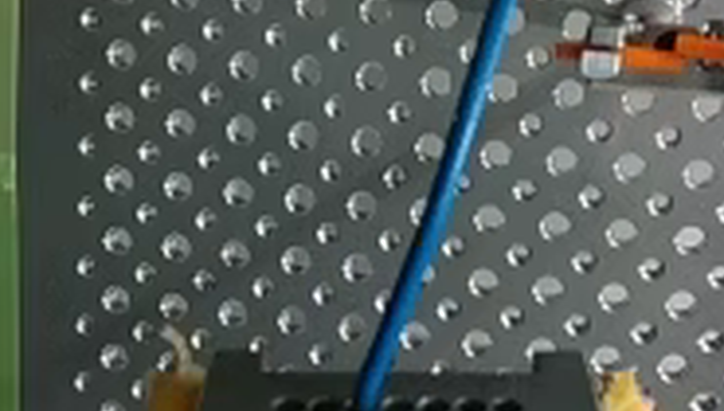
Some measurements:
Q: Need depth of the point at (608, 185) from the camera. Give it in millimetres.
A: Approximately 350 millimetres
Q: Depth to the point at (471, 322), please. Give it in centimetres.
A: Approximately 36.6 centimetres
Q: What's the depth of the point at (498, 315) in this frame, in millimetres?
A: Approximately 363 millimetres
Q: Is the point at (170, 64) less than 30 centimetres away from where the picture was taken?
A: Nope
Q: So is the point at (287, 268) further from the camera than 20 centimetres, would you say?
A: Yep
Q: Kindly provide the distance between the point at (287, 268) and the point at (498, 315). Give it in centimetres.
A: Approximately 6.9 centimetres
